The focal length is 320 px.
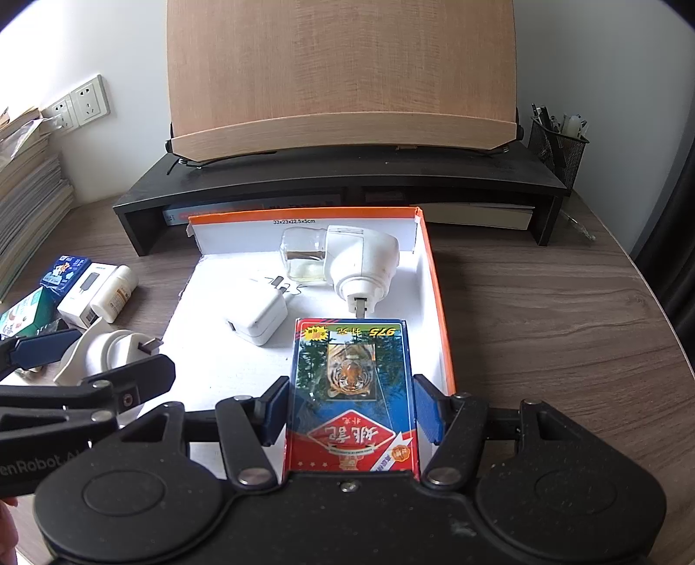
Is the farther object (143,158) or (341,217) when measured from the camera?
(143,158)

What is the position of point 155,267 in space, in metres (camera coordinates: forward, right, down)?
(0.322, -0.220, -0.043)

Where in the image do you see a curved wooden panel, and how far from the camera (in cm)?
[343,78], 26.9 cm

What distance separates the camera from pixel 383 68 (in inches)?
10.26

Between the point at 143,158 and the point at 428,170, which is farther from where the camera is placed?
the point at 143,158

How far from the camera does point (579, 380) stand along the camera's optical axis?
204mm

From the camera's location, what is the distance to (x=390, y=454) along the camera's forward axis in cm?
11.4

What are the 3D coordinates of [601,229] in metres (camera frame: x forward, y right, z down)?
(0.334, 0.346, -0.102)

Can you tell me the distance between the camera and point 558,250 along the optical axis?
306 millimetres

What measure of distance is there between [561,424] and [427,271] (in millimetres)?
168

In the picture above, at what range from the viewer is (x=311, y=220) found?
28.7cm

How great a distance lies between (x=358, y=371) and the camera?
5.37 inches

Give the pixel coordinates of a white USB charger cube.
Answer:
(256, 320)

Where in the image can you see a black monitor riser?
(348,183)

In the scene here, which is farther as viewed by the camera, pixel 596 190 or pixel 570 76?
pixel 596 190

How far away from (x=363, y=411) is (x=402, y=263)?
0.19 meters

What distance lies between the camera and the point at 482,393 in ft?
0.68

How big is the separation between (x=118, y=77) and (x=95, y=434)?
1.887 ft

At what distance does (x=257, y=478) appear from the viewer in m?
0.06

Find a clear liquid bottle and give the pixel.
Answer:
[306, 264]

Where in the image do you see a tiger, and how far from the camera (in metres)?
[351,383], 0.133 metres

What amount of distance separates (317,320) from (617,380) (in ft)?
0.82

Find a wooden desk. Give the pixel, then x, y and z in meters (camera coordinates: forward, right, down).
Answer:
(543,313), at (0.250, 0.173, 0.008)
